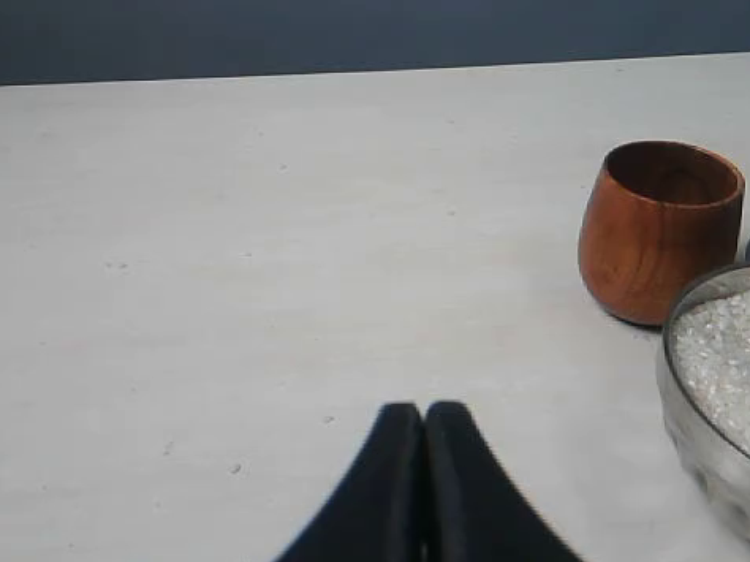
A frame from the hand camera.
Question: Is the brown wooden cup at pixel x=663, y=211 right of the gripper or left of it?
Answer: Easy: right.

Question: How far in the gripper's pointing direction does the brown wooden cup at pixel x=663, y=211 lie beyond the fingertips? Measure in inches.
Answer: 9.3 inches forward.

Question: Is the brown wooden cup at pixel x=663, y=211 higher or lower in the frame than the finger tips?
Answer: The brown wooden cup at pixel x=663, y=211 is higher in the frame.

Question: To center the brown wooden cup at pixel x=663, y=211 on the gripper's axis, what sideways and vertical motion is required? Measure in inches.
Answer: It's 4.4 inches right and 1.3 inches down.

